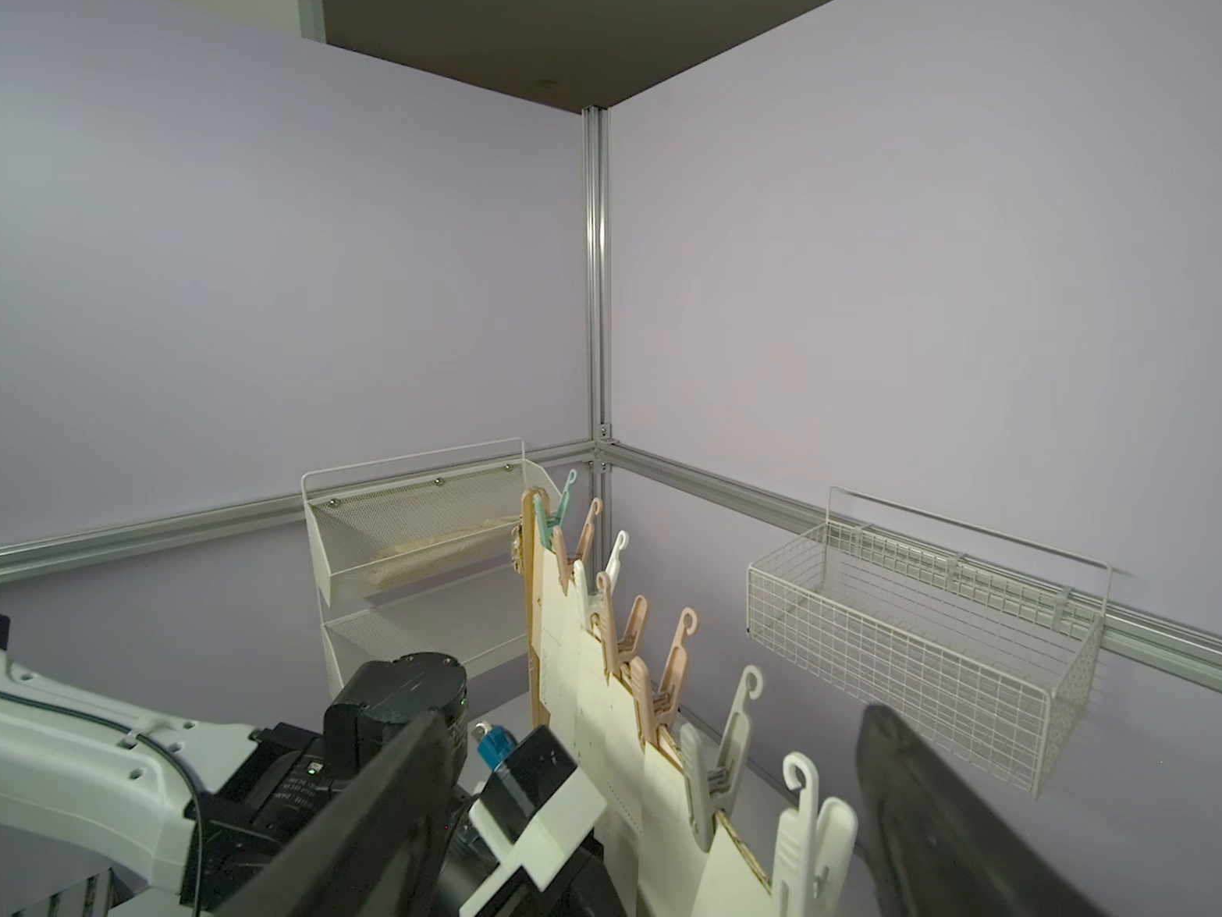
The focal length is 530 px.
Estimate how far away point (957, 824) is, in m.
0.067
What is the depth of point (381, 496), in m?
0.751
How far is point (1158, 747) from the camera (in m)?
0.450
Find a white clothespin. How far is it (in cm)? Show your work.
Pixel: (815, 830)
Opposite edges: (777, 833), (853, 841)
Span in pixels = sqrt((853 - 777)^2 + (841 - 833)^2) = 76 px
True span: about 2.6 cm
Depth = focal length * true span / span in pixels = 530 * 2.6 / 76 = 18.1 cm
